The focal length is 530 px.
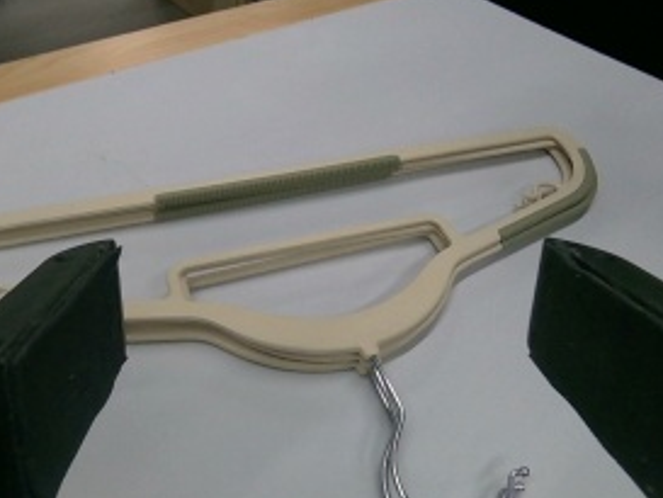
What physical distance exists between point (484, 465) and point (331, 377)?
0.070 meters

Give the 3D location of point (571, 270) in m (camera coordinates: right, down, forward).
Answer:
(0.038, 0.003, 0.088)

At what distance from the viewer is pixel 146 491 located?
7.59 inches

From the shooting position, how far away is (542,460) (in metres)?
0.227

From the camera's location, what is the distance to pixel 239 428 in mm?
215

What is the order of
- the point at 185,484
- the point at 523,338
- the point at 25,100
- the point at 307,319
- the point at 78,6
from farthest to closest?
the point at 78,6, the point at 25,100, the point at 523,338, the point at 307,319, the point at 185,484

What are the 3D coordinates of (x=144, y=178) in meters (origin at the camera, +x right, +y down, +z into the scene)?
(-0.115, -0.043, 0.311)

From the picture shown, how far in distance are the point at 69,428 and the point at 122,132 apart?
0.304 m

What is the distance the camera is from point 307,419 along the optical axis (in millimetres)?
223

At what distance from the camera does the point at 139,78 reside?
15.16 inches

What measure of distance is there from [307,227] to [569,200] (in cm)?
16.6

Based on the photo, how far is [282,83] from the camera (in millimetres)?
403

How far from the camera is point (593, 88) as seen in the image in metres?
0.454

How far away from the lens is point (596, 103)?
1.437ft

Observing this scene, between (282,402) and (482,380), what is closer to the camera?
(282,402)

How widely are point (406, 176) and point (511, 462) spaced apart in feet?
0.596

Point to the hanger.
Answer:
[292, 331]

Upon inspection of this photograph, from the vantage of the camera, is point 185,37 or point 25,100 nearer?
point 25,100
